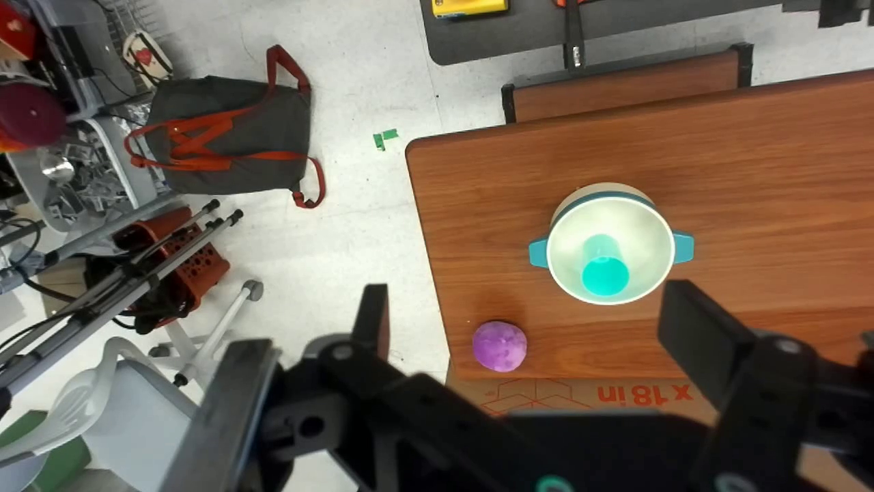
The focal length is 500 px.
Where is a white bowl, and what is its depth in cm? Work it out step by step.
Position in the image: (567, 283)
Endpoints: (568, 294), (652, 202)
Span in the image = sqrt((652 - 568)^2 + (294 - 202)^2) = 125 px
True span ≈ 13.2 cm
Distance from the camera = focal length * true span / span in the image = 500 * 13.2 / 125 = 52.8 cm
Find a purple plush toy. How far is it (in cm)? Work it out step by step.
Position in the image: (500, 347)
Endpoints: (472, 346), (527, 346)
Span in the image = 527 - 472 = 55 px
True span ≈ 6.8 cm
Distance from the camera = focal length * true span / span in the image = 500 * 6.8 / 55 = 61.8 cm
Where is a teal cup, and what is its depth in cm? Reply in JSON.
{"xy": [606, 276], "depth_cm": 52.4}
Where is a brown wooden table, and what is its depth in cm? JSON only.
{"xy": [765, 157], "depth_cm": 50.2}
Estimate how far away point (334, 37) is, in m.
1.287
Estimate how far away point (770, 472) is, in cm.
7.2
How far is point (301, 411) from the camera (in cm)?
10.9
